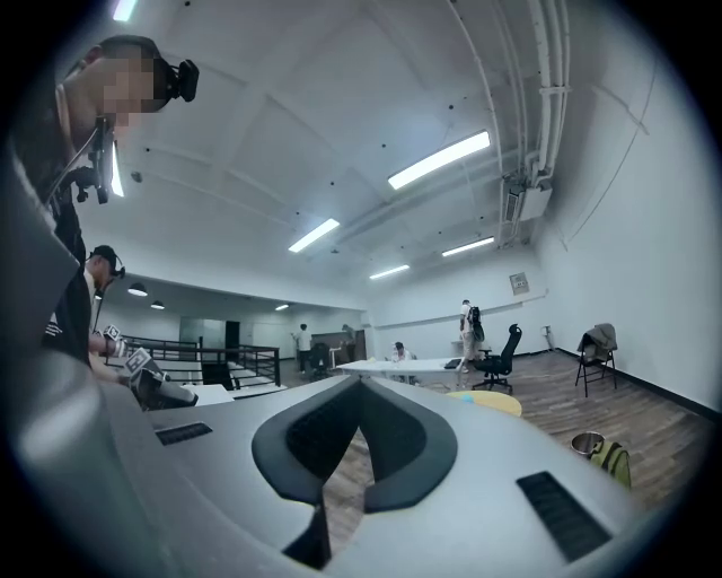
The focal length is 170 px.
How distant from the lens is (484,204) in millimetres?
3201

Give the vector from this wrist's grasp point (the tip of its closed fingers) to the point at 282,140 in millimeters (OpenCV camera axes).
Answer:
(-1183, -2374, 1948)

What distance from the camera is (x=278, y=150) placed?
2.208 metres

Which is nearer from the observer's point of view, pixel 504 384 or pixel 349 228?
pixel 504 384

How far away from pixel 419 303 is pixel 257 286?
5106mm

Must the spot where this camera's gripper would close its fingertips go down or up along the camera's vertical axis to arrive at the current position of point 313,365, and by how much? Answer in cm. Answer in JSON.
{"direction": "down", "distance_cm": 232.8}

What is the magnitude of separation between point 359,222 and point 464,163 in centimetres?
247.7

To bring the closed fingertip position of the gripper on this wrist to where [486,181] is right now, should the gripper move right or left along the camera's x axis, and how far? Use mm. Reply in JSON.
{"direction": "right", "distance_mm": 2336}

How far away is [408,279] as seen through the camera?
6319 mm

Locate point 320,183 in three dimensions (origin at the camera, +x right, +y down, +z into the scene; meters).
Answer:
(-0.724, -2.025, 2.958)

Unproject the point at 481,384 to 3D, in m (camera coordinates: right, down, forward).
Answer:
(2.295, 1.797, 2.555)

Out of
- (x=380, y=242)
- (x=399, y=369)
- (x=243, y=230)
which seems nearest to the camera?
(x=399, y=369)

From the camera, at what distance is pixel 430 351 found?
5.296 meters

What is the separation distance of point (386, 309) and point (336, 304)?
6.852ft

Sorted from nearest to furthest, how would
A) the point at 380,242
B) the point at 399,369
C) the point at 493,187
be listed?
the point at 399,369
the point at 493,187
the point at 380,242

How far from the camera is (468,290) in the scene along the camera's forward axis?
4.884 m

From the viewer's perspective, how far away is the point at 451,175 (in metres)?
2.500

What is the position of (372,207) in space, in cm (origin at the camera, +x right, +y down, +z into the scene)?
(32.0, -182.6, 361.9)

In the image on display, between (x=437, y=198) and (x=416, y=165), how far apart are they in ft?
4.994

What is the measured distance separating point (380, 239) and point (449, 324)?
3.455 meters

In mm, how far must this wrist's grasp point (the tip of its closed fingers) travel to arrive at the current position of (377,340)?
6956

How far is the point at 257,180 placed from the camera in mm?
2658

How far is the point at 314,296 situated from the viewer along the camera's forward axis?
515.1cm

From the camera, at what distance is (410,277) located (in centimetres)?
630.3

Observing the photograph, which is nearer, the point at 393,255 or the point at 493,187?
the point at 493,187

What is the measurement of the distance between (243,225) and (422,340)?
6.415 m

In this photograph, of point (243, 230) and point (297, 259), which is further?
point (297, 259)
